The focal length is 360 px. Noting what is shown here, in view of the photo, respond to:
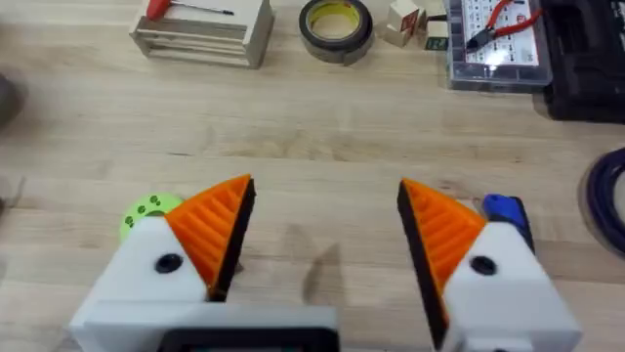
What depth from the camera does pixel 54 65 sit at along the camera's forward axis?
57.3 centimetres

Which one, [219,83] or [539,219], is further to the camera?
[219,83]

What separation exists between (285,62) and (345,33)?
10.5 cm

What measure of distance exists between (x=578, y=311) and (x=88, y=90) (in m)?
0.720

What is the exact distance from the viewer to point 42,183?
0.494m

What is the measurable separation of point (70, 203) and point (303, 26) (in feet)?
1.347

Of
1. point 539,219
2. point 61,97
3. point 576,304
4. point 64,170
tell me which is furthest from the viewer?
point 61,97

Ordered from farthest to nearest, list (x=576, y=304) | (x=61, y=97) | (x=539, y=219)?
(x=61, y=97) → (x=539, y=219) → (x=576, y=304)

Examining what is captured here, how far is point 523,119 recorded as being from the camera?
0.491 m

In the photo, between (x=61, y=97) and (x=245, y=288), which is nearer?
(x=245, y=288)

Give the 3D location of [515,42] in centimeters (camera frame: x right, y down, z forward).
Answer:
(27.5, -17.8, 49.5)

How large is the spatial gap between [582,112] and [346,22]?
355mm

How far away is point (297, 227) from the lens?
452 millimetres

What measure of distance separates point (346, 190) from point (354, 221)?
0.141ft

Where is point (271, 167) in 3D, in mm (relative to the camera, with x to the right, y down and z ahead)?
(-61, -4, 485)

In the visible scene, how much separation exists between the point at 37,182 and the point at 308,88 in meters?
0.401

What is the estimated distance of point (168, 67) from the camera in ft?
1.829

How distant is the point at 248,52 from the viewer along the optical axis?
0.510 metres

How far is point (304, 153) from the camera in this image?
490mm

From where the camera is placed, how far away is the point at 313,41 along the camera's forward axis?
52.8 centimetres

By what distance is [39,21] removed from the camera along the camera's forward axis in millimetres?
612

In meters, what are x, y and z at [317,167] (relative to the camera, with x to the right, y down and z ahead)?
(0.002, -0.004, 0.481)
